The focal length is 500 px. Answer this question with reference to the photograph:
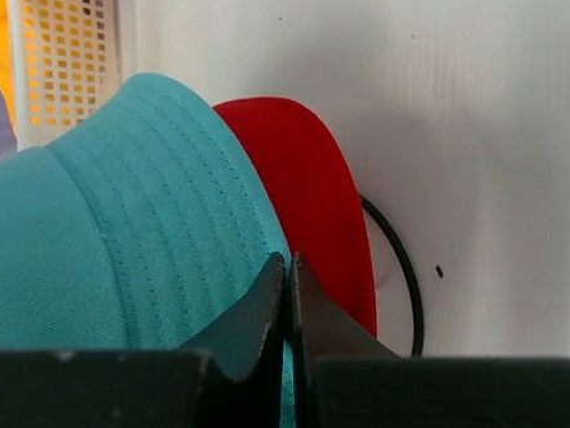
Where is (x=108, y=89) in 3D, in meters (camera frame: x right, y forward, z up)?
(-0.174, 0.489, 0.123)

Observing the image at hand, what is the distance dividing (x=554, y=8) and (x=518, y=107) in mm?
39

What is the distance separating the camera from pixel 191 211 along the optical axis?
15.0cm

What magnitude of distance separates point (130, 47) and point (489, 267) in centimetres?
40.1

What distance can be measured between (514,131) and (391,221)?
76mm

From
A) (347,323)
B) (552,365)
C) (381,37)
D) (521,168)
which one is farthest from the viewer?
(381,37)

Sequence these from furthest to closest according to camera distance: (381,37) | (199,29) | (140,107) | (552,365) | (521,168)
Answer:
(199,29) > (381,37) > (521,168) > (140,107) > (552,365)

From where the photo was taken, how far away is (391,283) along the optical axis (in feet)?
0.842

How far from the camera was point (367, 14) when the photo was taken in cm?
25.3

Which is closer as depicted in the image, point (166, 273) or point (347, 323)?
point (347, 323)

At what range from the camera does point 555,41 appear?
7.27 inches

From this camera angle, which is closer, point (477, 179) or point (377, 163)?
point (477, 179)

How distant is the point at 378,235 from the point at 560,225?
0.299 feet

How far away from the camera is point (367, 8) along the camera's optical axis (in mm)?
253

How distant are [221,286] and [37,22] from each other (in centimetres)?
38.5

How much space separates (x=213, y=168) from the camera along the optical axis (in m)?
0.154

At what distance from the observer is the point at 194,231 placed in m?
0.148

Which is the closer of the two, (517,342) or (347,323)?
(347,323)

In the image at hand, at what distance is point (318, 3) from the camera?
28.0 centimetres

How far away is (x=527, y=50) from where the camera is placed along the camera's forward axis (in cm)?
19.3

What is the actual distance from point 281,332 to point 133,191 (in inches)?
3.26

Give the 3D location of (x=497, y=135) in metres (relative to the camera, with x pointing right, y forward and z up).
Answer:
(0.089, 0.206, 0.033)

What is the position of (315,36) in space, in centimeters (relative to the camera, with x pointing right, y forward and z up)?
(1.8, 28.4, 10.3)
